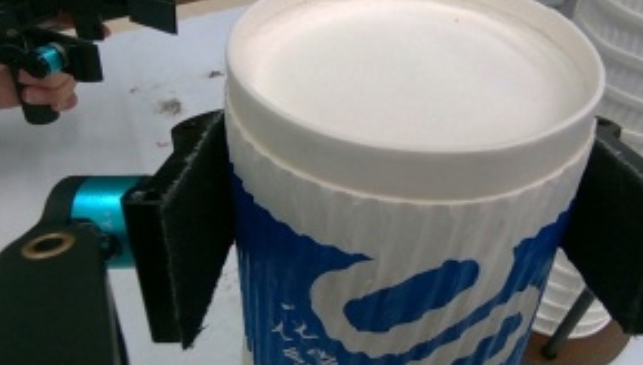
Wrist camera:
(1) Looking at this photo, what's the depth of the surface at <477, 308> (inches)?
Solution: 3.0 in
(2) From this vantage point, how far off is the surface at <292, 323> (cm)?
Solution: 8.4 cm
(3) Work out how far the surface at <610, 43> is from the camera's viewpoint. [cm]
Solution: 16.8 cm
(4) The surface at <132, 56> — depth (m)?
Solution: 0.532 m
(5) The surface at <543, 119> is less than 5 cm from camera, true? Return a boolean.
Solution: false
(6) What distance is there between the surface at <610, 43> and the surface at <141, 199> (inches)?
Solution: 6.7 in
